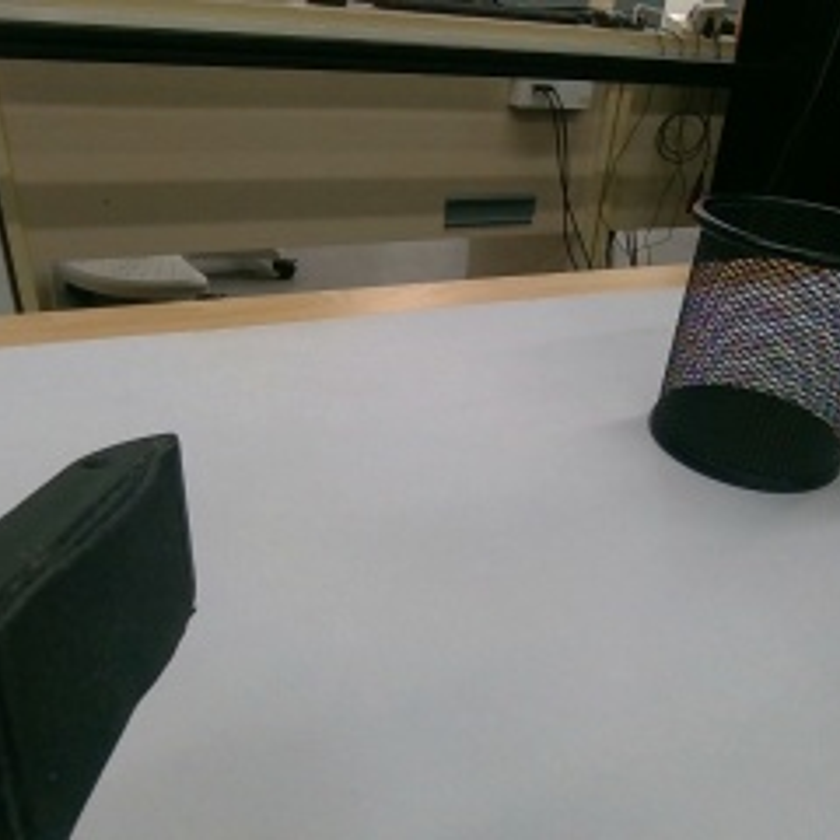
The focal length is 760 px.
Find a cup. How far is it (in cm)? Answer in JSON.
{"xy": [806, 271], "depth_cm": 26.0}
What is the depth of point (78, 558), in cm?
7.0
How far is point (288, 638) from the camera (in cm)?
21.6
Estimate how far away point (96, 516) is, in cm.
7.5
